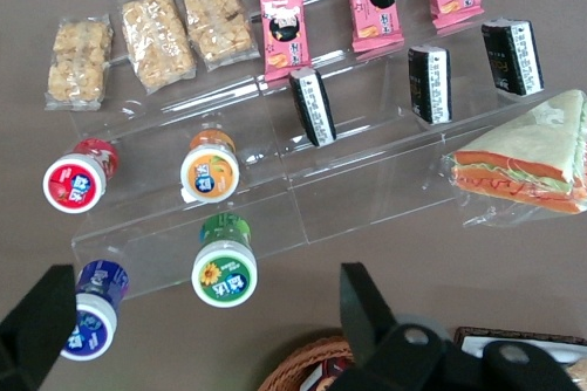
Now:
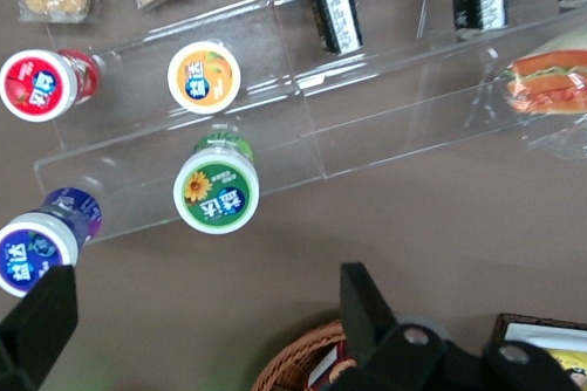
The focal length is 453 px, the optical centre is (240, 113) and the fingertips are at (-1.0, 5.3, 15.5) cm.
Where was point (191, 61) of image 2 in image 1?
[199, 163]
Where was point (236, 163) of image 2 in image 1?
[239, 255]
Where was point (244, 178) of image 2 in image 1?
[245, 266]
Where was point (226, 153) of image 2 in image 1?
[232, 247]
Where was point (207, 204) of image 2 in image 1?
[218, 286]
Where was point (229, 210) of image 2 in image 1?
[234, 290]
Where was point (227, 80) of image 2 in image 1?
[229, 177]
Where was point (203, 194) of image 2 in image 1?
[214, 279]
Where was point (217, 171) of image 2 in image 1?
[225, 262]
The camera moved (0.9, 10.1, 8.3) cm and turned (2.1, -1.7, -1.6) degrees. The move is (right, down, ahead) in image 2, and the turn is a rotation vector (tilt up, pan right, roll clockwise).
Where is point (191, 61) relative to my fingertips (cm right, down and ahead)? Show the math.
Same point in image 1: (199, 163)
Lens distortion: small
Without the rotation = (199, 163) rotated by (-2.1, 1.7, 1.6) degrees = (211, 179)
Parallax in y = 179 - 61 = 118 px
Pixels from centre = 179 - 113 = 66 px
Depth = (focal length * move down - pixels from centre * move ahead) / parallax = (453 * 10.1 - 66 * 8.3) / 118 = (4575.3 - 547.8) / 118 = 4027.5 / 118 = 34.1 cm
Right of the camera = (x - centre x) * depth / focal length = (191 - 240) * 34.1 / 453 = -3.7 cm
Down from the camera = (y - centre y) * depth / focal length = (61 - 113) * 34.1 / 453 = -3.9 cm
From the fingertips = (right, down, depth) - fingertips = (-3.7, -3.9, 34.1) - (-1.0, 5.3, 15.5) = (-2.7, -9.2, 18.6) cm
Would the fingertips close on that exact spot? no
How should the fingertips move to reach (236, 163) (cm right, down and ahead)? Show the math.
Same point in image 1: (239, 255)
Lens distortion: small
Without the rotation = (239, 255) rotated by (-2.1, 1.7, 1.6) degrees = (248, 274)
Parallax in y = 274 - 163 = 111 px
Pixels from centre = 274 - 113 = 161 px
Depth = (focal length * move down - pixels from centre * move ahead) / parallax = (453 * 10.1 - 161 * 8.3) / 111 = (4575.3 - 1336.3) / 111 = 3239 / 111 = 29.2 cm
Right of the camera = (x - centre x) * depth / focal length = (236 - 240) * 29.2 / 453 = -0.3 cm
Down from the camera = (y - centre y) * depth / focal length = (163 - 113) * 29.2 / 453 = 3.2 cm
From the fingertips = (right, down, depth) - fingertips = (-0.3, 3.2, 29.2) - (-1.0, 5.3, 15.5) = (0.7, -2.1, 13.7) cm
Would the fingertips close on that exact spot? no
